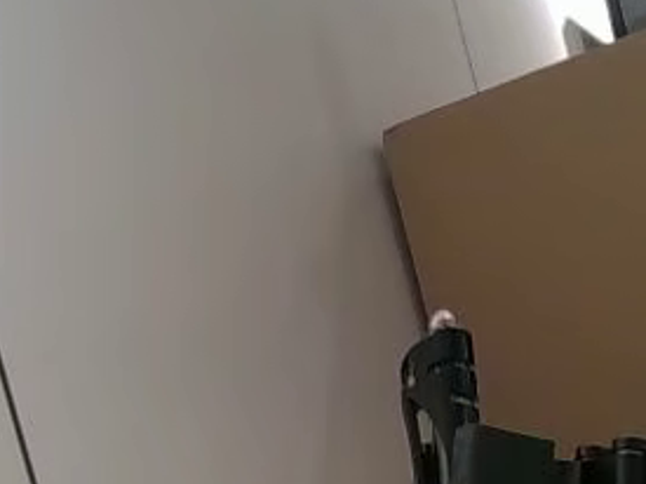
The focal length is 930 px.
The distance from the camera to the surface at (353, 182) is 1018 mm.
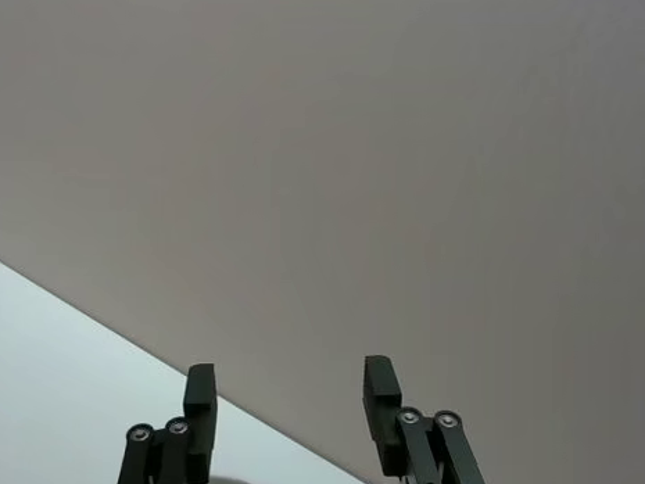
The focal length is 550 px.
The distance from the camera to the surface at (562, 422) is 351 mm.
